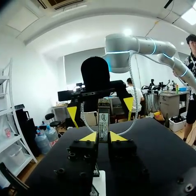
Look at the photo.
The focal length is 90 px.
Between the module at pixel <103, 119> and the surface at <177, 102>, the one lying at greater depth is the surface at <177, 102>.
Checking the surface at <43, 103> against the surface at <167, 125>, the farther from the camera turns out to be the surface at <43, 103>.
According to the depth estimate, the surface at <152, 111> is 2.1 m from the camera.
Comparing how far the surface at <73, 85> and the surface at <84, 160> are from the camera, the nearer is the surface at <84, 160>.
